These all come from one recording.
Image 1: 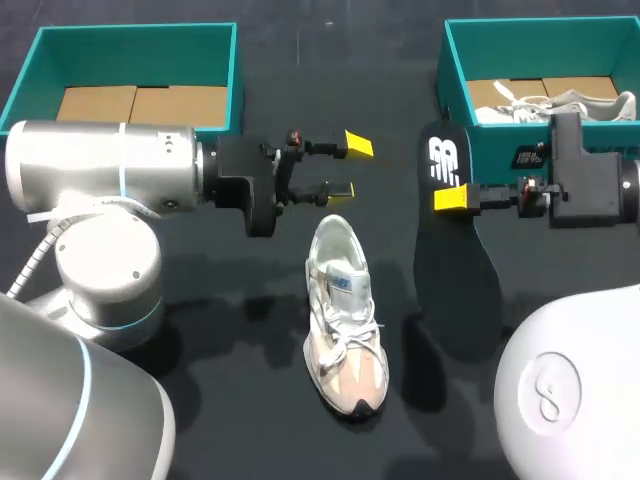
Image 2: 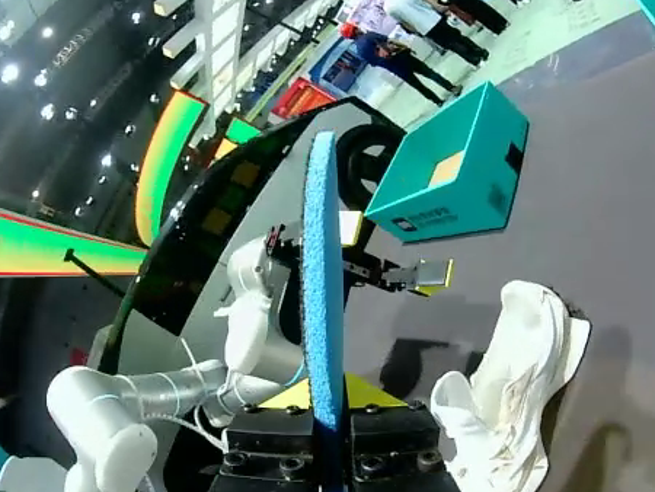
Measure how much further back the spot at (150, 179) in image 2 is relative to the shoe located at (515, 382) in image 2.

5.53 meters

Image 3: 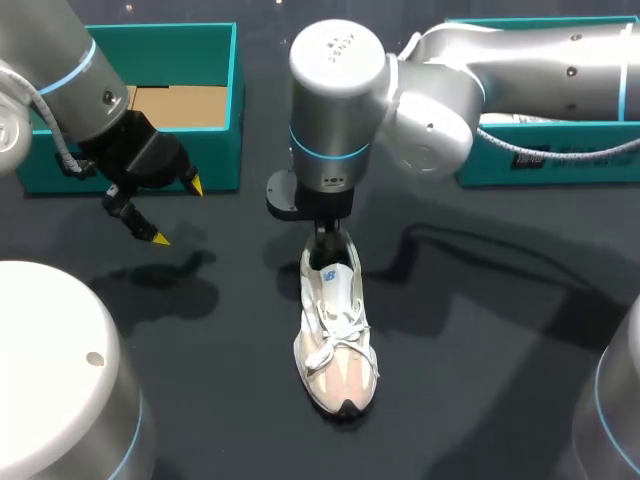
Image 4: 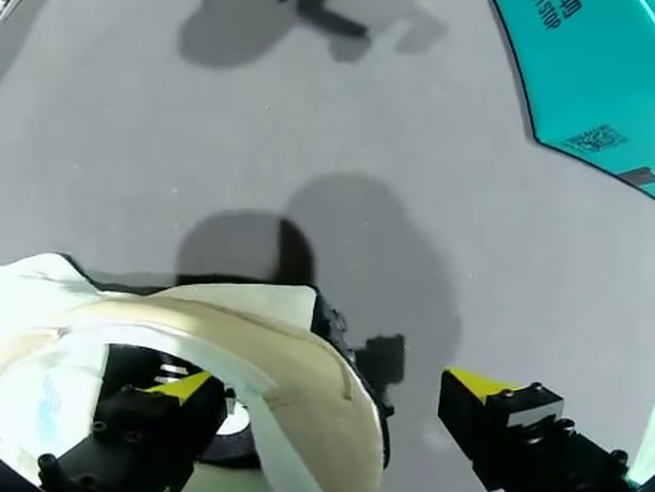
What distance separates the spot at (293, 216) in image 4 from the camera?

0.16 meters

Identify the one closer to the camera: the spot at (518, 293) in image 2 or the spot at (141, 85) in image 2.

the spot at (518, 293) in image 2

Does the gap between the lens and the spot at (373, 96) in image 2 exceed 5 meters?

yes

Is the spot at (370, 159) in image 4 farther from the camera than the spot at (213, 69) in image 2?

no

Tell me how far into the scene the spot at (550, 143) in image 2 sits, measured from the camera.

0.46 meters

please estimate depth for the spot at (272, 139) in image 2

2.76 meters

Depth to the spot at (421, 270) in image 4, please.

0.17 meters

